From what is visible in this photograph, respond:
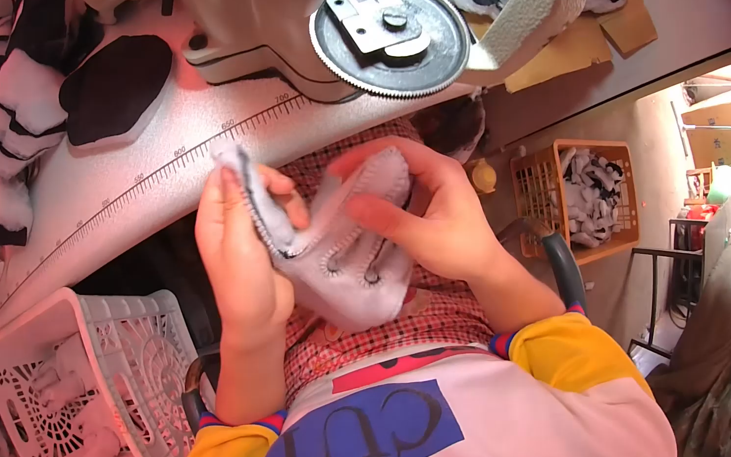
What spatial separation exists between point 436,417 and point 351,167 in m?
0.183

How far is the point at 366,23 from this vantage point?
8.8cm

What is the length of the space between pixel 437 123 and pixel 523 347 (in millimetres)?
723

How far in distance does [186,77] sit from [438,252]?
259 millimetres

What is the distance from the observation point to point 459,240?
0.180 metres

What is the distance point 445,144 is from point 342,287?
789 millimetres

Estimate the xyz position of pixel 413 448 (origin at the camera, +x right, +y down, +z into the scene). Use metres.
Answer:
(0.039, 0.157, 0.174)

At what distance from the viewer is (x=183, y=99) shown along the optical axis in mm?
218

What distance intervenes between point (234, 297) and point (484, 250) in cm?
16.1

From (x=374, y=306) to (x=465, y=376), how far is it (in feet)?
0.347

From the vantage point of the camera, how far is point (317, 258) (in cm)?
19.5

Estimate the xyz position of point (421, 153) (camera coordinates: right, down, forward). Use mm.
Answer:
(35, -46, 178)

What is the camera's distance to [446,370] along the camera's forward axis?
238 millimetres

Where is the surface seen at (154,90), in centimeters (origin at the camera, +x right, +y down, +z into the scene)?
(-18.2, -12.5, 19.7)

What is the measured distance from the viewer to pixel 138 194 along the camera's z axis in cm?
21.6

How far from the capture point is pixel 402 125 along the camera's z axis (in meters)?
0.410

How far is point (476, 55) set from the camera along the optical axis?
0.342 ft

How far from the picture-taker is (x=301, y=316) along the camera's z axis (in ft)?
1.277
